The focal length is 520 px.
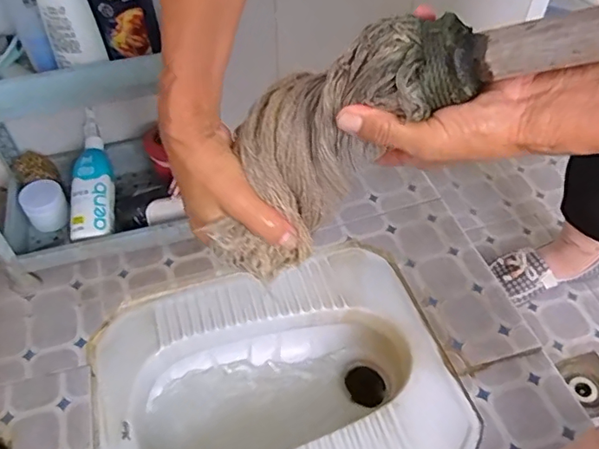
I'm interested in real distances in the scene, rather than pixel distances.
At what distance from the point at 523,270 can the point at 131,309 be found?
65.4 centimetres

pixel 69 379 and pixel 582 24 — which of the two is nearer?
pixel 582 24

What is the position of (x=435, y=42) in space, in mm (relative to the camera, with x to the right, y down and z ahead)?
(80, -107, 309)

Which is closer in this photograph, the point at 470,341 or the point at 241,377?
the point at 470,341

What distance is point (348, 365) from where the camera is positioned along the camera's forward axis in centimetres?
87.3

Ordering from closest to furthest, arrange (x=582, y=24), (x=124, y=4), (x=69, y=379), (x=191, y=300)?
(x=582, y=24), (x=124, y=4), (x=69, y=379), (x=191, y=300)

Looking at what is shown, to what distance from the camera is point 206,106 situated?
0.383m

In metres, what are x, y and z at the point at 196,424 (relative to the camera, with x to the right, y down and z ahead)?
(-0.160, 0.308, 0.790)

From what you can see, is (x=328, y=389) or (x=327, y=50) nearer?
(x=328, y=389)

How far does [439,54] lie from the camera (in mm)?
307

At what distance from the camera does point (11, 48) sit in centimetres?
66.0

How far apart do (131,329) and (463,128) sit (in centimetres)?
63.5

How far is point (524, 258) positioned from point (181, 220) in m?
0.584

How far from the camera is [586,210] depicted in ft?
2.752

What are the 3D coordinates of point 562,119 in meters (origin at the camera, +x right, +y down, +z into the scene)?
(0.150, -0.060, 0.304)

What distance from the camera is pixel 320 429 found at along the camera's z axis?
806mm

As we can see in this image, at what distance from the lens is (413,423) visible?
690 mm

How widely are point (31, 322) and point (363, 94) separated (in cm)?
69.5

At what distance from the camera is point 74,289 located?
832 mm

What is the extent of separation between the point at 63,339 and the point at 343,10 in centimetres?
71.6

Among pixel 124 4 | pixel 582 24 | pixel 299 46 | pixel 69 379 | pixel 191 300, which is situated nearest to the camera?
pixel 582 24

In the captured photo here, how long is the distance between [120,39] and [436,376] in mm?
601

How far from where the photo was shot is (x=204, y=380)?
2.717 feet
